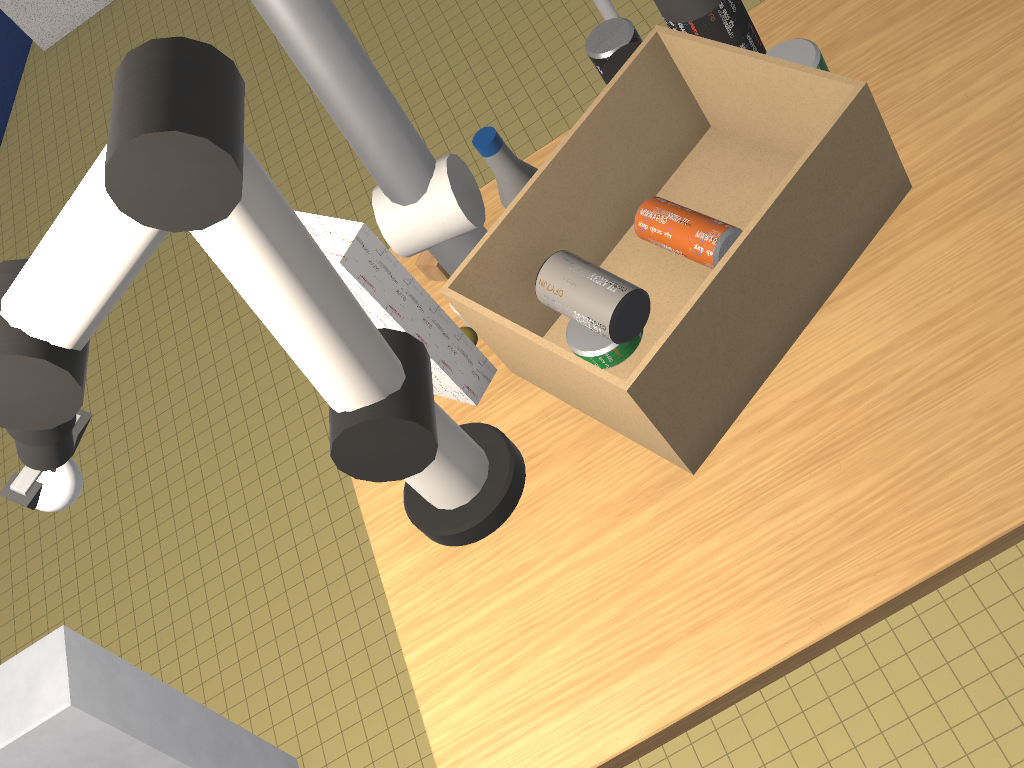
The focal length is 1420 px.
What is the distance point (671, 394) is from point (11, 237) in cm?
320.2

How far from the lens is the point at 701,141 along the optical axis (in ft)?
5.688

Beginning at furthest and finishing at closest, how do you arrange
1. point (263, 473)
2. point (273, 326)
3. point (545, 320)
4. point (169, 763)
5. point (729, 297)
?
point (263, 473), point (169, 763), point (545, 320), point (729, 297), point (273, 326)

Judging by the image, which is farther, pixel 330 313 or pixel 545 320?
pixel 545 320

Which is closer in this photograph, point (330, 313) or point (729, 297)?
point (330, 313)

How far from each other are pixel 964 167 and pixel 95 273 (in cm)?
90.7

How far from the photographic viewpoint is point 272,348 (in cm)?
329.1

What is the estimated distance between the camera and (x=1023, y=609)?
2118mm

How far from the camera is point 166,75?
3.745 ft

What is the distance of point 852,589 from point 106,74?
3626 millimetres

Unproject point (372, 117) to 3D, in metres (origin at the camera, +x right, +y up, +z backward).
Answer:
(-0.150, 0.287, -1.532)

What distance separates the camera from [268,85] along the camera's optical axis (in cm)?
390.4

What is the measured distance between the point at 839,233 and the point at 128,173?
74.2cm

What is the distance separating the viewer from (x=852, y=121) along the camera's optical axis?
1.431m

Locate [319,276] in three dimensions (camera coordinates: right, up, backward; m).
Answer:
(-0.176, 0.098, -1.296)

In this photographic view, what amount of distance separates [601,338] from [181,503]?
1.800 m

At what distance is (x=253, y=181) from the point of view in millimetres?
1203

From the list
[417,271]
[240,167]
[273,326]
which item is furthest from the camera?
[417,271]

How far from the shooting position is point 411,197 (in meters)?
1.592

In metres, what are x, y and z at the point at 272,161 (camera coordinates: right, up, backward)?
(-0.624, 0.579, -3.698)

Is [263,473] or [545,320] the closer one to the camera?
[545,320]

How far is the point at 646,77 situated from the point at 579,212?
0.173 metres

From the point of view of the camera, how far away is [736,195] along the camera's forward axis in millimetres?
1658
